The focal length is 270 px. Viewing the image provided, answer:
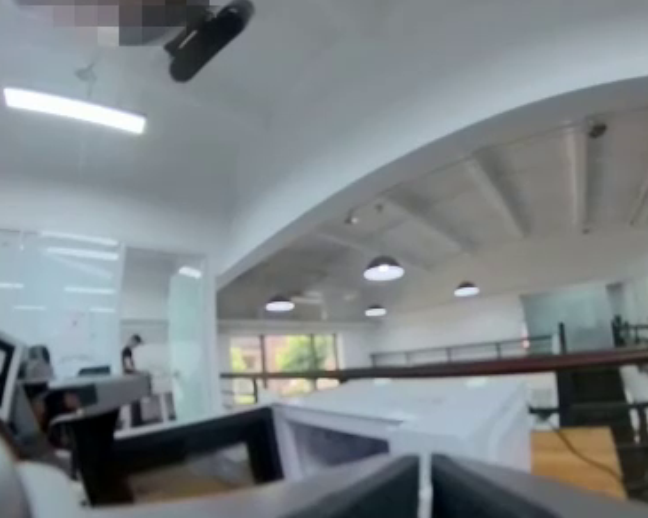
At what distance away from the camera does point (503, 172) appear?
12.305 ft

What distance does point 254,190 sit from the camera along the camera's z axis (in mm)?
3157

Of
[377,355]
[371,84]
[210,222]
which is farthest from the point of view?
[377,355]

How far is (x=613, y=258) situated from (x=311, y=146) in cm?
624.9

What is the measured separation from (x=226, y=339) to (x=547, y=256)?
7.625 meters

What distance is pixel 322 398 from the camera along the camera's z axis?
0.477 m

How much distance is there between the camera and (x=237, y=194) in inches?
142.93

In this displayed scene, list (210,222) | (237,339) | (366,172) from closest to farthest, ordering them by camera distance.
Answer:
(366,172)
(210,222)
(237,339)

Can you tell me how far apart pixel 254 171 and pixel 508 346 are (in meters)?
5.805

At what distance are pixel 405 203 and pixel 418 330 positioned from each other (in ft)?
11.490

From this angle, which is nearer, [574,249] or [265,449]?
[265,449]

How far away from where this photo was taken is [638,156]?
2.265 meters

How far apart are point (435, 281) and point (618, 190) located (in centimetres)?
466.7

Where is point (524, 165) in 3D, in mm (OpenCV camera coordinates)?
(2974, -1676, 3465)

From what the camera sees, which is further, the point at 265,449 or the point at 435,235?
the point at 435,235

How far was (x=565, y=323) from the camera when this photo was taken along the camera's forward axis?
4101mm

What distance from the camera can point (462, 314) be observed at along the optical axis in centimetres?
571.5

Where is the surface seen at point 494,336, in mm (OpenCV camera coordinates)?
(3801, 1664, 5029)

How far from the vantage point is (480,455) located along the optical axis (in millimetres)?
182

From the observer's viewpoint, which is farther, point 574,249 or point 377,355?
point 377,355

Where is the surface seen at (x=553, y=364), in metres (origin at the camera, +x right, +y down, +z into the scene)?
(0.839, 0.370, 0.694)

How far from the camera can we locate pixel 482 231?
5.428 metres

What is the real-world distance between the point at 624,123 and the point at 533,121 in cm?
305.2
